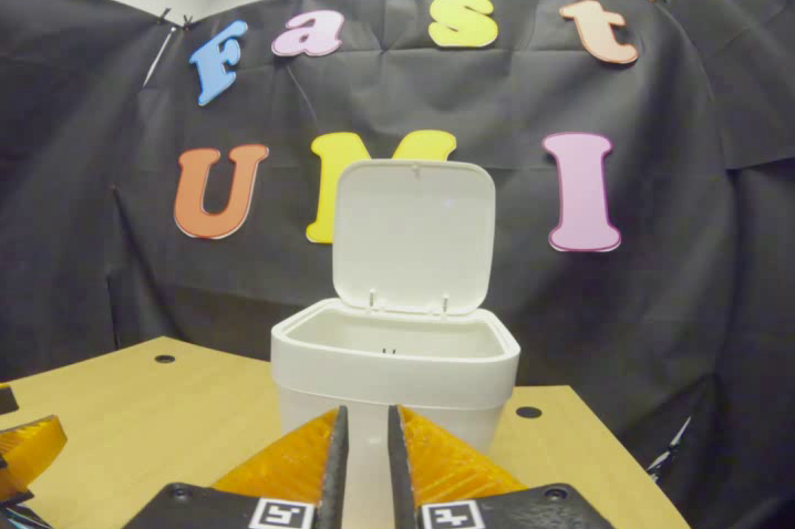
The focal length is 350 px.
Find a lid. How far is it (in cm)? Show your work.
Position in the image: (411, 250)
Edge pixels: (334, 230), (492, 241)
Apparent span = √((492 - 334)² + (241 - 230)²) = 158 px
Real span ≈ 19.4 cm
Distance from the camera = focal length · real span / apparent span = 350 · 19.4 / 158 = 43.0 cm
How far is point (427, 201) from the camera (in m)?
0.41
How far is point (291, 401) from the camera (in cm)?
26.5
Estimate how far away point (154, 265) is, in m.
0.94
